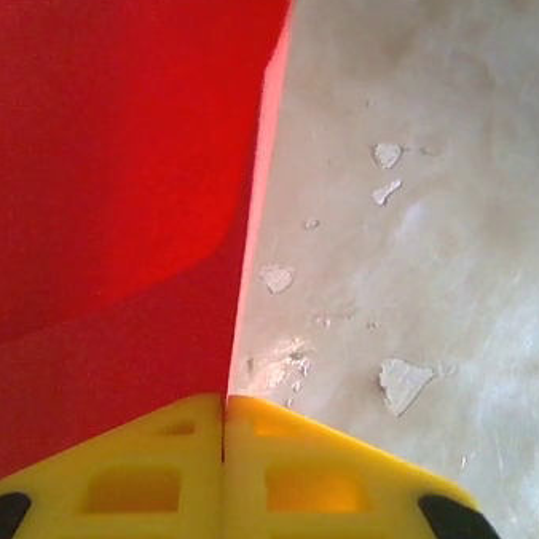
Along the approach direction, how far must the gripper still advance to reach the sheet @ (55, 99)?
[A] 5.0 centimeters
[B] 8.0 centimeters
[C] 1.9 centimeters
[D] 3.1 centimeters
A
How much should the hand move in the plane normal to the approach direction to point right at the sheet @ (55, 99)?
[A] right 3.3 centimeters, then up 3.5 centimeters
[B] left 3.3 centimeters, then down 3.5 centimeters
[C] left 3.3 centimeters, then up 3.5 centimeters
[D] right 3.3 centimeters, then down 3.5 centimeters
C
